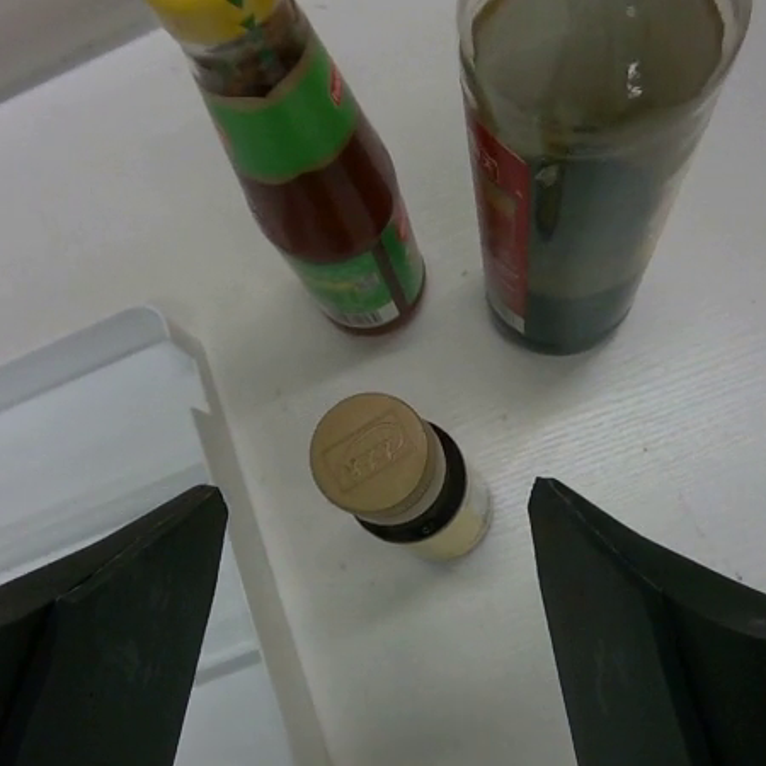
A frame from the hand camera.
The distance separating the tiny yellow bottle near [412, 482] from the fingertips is 0.9 cm.
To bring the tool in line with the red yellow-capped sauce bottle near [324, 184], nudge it left.
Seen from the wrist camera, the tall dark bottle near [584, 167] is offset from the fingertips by 5.1 cm to the right.
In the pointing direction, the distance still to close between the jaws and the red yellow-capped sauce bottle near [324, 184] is 10.2 cm.
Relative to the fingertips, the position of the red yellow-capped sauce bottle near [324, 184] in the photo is higher.
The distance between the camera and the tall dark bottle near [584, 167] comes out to 16.2 cm.
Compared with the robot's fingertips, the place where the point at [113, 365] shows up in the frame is higher.
